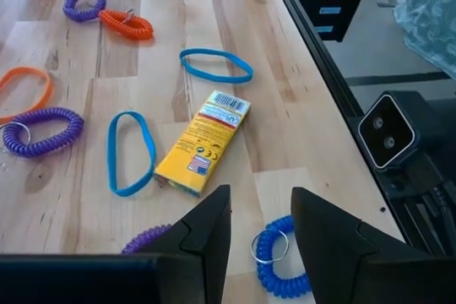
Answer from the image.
> After rotating this photo by 360 degrees, is the purple coil at pixel (x=32, y=150) to the right or left of the blue coil at pixel (x=289, y=288)?
Left
> Which of the gripper's sides, right or left, faces away from the purple coil at pixel (x=32, y=150) from the wrist camera's view?
Right
> Working up from the photo's lower edge, would the blue coil at pixel (x=289, y=288) be met sooner than the purple coil at pixel (x=32, y=150)?
Yes
